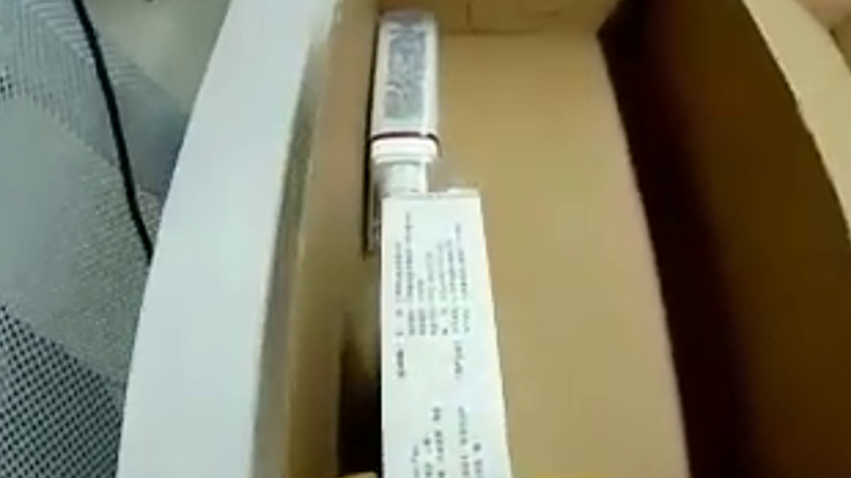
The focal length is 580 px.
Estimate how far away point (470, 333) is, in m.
0.132
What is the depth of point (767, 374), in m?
0.173
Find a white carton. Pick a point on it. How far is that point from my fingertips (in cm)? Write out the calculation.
Where the fingertips would meet: at (498, 462), depth ≈ 12.8 cm
White carton: at (443, 421), depth ≈ 12.0 cm
Forward = object depth - fingertip depth = 12.0 - 12.8 = -0.8 cm
Right of the fingertips ≈ -1.3 cm
Down from the fingertips ≈ -1.3 cm
Straight-line distance = sqrt(forward^2 + right^2 + down^2) = sqrt((-0.8)^2 + (-1.3)^2 + (-1.3)^2) = 2.0 cm
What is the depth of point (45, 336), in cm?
20.9
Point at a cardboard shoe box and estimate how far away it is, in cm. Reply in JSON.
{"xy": [761, 325], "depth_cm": 18.0}
